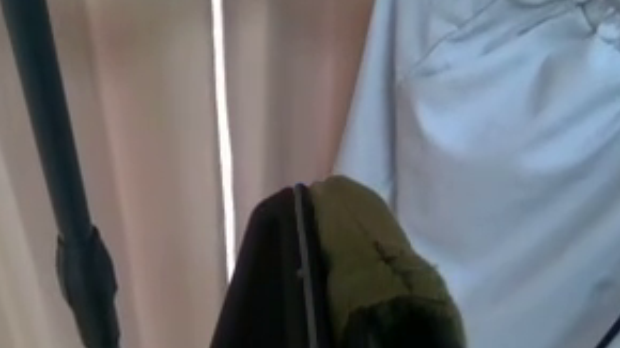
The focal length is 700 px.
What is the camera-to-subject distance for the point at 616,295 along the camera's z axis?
18.05 inches

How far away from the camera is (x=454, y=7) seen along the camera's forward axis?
0.495 metres

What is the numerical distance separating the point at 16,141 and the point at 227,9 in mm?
254

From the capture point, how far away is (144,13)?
65.2 cm

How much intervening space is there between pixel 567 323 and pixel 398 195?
0.169 m

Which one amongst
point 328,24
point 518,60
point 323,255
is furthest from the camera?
point 328,24

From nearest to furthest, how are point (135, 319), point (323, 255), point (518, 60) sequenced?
point (323, 255) → point (518, 60) → point (135, 319)

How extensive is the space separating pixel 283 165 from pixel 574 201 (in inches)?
13.69

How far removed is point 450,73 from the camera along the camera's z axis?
1.637 ft

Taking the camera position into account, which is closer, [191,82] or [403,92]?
[403,92]

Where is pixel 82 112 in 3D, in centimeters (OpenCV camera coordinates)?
(-23.9, -6.5, 72.2)

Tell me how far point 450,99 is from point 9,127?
43.0cm

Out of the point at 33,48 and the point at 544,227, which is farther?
the point at 544,227

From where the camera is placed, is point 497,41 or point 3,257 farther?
point 3,257

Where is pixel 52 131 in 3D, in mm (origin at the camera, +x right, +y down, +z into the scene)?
(-130, -22, 346)

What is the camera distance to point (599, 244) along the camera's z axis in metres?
0.462

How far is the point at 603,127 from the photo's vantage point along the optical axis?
43.5cm

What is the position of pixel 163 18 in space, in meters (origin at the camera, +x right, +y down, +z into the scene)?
(-0.136, -0.143, 0.650)

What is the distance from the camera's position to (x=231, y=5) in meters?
0.633

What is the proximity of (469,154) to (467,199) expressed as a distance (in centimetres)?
4.2

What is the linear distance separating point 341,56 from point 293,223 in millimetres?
594

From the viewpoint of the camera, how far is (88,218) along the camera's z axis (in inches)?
15.36

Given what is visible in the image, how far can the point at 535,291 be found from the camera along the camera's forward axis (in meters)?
0.517
